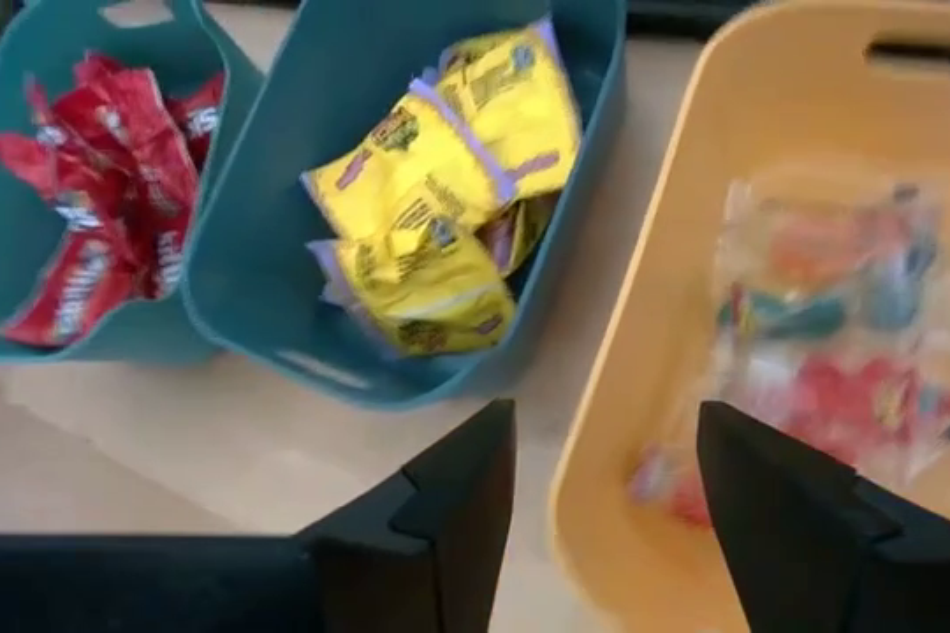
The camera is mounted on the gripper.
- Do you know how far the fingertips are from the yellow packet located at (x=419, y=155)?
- That's about 0.189 m.
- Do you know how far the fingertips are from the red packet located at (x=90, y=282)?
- That's about 0.340 m.
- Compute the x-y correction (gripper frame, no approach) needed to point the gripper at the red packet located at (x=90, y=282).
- The in-plane displacement from the gripper axis to the red packet located at (x=90, y=282) amounts to 0.270 m to the left and 0.034 m down.
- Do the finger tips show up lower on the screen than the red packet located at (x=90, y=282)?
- Yes.
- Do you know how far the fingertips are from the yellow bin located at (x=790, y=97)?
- That's about 0.168 m.
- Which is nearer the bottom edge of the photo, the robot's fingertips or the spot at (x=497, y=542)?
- The spot at (x=497, y=542) is nearer the bottom of the photo than the robot's fingertips.
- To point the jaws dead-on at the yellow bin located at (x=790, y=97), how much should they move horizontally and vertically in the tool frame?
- Move 0.078 m to the right and 0.060 m up.
